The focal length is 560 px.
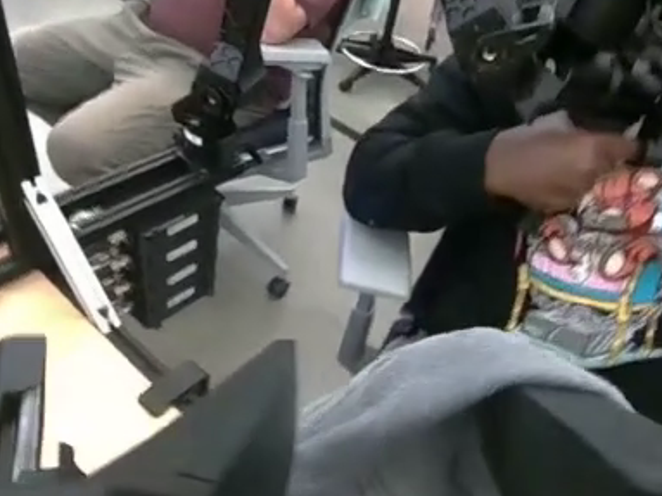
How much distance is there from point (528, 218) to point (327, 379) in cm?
92.9

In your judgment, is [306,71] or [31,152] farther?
[306,71]

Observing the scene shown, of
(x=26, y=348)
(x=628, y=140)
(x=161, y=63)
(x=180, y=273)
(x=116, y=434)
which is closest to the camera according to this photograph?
(x=26, y=348)

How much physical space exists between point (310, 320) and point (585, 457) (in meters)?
1.560

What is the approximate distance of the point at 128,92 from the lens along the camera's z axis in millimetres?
1165

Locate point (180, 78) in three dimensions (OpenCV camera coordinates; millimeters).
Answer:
(-329, -369, 1224)

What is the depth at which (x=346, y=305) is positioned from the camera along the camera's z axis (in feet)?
5.527

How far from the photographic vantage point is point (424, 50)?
3.108m

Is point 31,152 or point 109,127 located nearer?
point 31,152

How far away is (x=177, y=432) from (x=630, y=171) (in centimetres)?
66.2

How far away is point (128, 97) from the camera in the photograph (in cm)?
115.4

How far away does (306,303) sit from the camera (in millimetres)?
1662

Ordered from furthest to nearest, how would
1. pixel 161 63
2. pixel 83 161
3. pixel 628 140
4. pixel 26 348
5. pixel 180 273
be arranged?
pixel 161 63 → pixel 83 161 → pixel 180 273 → pixel 628 140 → pixel 26 348

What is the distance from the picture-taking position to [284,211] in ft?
6.456

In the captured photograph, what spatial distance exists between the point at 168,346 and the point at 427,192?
1.033 meters

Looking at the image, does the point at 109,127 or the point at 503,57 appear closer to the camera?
the point at 503,57

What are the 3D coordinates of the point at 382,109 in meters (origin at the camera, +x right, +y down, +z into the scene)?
(0.239, -0.638, 2.609)

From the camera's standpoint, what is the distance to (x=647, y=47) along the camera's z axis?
462 millimetres

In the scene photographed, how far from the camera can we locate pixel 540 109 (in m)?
0.515

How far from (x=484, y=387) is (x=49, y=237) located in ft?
1.634

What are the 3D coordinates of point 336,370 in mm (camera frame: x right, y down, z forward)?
(13, 330, 1500)

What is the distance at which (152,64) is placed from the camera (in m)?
1.268

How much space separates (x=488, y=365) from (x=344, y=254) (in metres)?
0.640
